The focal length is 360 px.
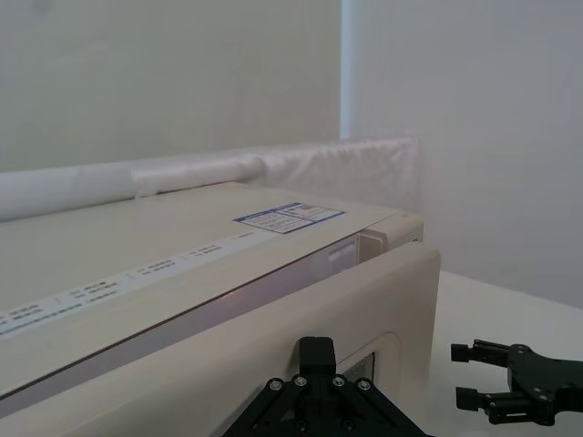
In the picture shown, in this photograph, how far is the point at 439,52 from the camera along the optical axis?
0.832 m

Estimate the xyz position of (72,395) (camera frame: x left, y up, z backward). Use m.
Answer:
(0.083, -0.066, -0.134)

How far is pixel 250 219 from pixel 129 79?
332 mm

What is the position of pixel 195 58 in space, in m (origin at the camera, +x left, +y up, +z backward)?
(0.162, 0.261, -0.584)

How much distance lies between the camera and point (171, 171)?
454 millimetres

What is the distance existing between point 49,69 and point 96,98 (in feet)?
0.193

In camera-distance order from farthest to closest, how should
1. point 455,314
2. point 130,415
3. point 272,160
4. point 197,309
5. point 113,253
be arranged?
1. point 455,314
2. point 272,160
3. point 113,253
4. point 197,309
5. point 130,415

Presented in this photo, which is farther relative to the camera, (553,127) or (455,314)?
(553,127)

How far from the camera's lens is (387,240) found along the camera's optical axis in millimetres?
297

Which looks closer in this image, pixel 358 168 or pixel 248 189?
pixel 248 189

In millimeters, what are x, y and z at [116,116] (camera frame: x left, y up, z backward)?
(249, 142, -501)

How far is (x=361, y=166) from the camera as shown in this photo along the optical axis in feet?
2.512

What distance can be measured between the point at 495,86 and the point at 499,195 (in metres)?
0.241

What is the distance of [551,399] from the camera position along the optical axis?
301mm

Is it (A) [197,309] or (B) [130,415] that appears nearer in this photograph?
(B) [130,415]

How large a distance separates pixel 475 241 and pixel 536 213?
0.144 m

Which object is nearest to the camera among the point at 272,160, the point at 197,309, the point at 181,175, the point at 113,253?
the point at 197,309

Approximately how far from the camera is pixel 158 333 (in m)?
0.161

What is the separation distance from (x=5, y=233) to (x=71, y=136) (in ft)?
0.688

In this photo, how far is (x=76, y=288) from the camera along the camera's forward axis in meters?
0.196

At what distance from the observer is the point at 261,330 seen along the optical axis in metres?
0.166

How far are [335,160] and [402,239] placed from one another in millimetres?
401

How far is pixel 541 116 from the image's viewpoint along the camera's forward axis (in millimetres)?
751
